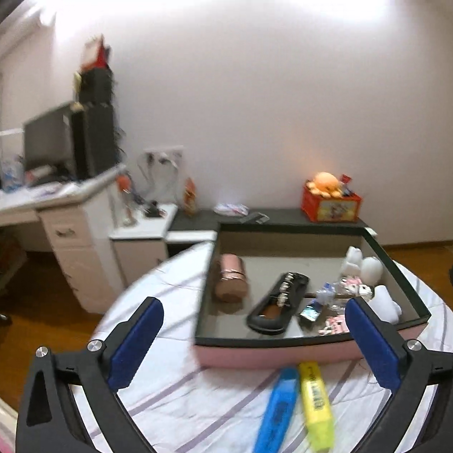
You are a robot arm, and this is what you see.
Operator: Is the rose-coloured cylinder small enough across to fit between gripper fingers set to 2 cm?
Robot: No
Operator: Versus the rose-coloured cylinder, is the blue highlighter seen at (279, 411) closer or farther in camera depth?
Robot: Closer
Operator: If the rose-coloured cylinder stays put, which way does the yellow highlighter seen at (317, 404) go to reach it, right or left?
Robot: Left
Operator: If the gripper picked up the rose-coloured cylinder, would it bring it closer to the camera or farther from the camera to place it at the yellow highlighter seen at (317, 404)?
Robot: Closer
